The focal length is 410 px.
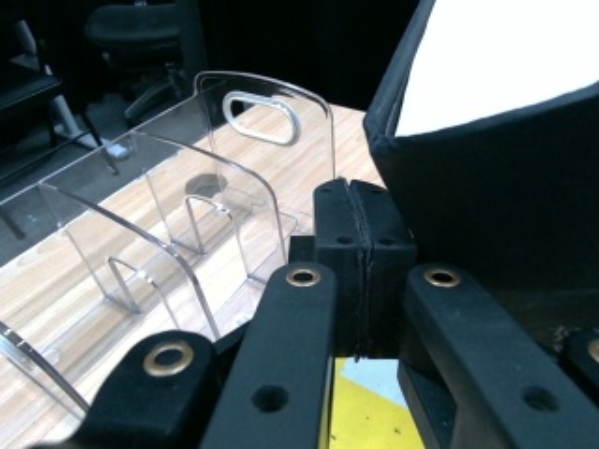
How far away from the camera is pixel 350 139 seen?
0.534 metres

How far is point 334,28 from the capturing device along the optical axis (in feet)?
4.110

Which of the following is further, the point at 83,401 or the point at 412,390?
the point at 83,401

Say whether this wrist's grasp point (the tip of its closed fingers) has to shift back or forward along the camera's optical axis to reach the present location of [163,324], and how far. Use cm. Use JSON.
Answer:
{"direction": "forward", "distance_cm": 22.2}

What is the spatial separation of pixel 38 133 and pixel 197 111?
195.4cm

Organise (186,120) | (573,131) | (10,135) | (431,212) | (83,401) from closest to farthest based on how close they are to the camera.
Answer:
(573,131) → (431,212) → (83,401) → (186,120) → (10,135)

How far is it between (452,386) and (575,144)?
0.042 meters

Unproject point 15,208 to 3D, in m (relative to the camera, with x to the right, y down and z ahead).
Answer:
(-0.191, -0.011, 0.281)

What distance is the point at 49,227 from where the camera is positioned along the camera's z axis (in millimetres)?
305

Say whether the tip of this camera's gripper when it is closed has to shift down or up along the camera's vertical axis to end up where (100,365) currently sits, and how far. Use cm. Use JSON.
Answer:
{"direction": "down", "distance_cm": 9.9}

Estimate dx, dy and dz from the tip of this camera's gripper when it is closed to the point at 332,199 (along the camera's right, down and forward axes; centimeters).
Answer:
(-0.8, -1.3, -0.3)

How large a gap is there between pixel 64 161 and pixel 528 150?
6.450 ft

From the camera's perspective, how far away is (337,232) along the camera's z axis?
0.294ft

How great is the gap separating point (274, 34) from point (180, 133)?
117.2cm

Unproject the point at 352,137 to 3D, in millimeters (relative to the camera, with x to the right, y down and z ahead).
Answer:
(72, -116, 537)

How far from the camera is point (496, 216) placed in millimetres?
73

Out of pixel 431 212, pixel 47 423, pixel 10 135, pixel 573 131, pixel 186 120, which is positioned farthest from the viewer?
pixel 10 135

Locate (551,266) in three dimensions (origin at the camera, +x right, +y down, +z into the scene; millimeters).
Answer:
(48, 8, 75)

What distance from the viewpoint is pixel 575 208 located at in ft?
0.220

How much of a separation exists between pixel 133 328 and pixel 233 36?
1314mm

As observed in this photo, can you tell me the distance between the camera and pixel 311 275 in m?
0.078

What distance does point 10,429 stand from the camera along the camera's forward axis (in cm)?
28.0

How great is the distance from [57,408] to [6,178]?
1.687 m

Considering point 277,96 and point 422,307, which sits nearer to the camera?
point 422,307

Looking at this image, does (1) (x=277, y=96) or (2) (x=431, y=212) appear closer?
(2) (x=431, y=212)

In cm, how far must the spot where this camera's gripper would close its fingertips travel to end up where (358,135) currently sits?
45.0

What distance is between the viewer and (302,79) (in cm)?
144.6
